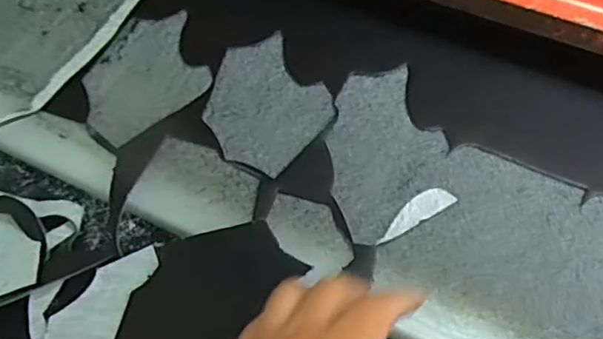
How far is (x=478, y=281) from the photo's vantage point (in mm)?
368

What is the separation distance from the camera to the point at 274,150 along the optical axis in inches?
17.21

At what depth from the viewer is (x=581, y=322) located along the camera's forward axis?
345mm

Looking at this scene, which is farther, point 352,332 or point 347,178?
point 347,178

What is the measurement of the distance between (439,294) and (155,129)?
0.841 feet

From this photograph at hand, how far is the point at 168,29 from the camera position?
511 mm

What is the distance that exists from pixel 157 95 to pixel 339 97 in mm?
151

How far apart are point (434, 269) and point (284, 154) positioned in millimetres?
145

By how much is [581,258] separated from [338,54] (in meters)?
0.256

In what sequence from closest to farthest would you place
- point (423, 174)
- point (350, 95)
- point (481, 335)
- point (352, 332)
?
point (352, 332) → point (481, 335) → point (423, 174) → point (350, 95)

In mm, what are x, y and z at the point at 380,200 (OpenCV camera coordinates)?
(59, 23, 407)

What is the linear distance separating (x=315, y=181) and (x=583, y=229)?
19.8 cm

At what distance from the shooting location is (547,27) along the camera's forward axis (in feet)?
1.323

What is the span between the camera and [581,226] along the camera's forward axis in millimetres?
378

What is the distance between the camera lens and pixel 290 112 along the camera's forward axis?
1.491 ft

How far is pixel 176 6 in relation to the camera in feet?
1.705

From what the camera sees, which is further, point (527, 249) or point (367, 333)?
point (527, 249)

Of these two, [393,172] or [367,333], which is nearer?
[367,333]

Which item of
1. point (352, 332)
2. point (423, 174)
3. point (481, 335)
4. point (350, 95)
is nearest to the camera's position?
point (352, 332)

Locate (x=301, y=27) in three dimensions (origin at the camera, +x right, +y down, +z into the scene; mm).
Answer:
(1, -126, 490)

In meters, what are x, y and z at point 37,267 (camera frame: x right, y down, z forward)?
(-0.192, 0.072, 0.431)

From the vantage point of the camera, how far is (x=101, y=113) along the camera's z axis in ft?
1.539
